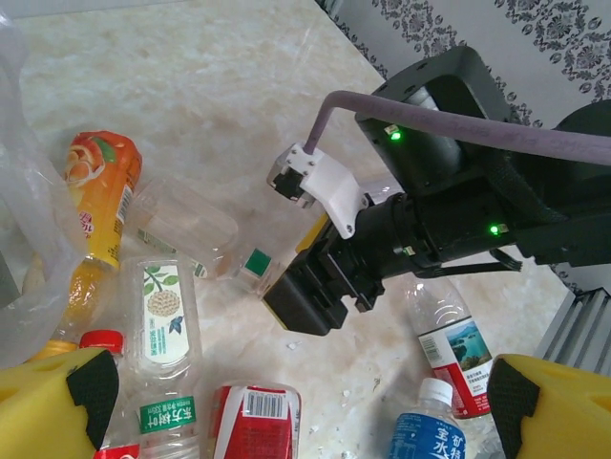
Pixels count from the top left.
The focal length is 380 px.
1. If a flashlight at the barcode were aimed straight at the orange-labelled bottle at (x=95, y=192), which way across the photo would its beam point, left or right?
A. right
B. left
B
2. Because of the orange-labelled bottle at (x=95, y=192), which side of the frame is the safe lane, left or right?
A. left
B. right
B
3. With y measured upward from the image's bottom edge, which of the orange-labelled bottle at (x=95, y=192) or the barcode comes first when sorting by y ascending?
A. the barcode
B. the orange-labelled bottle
A
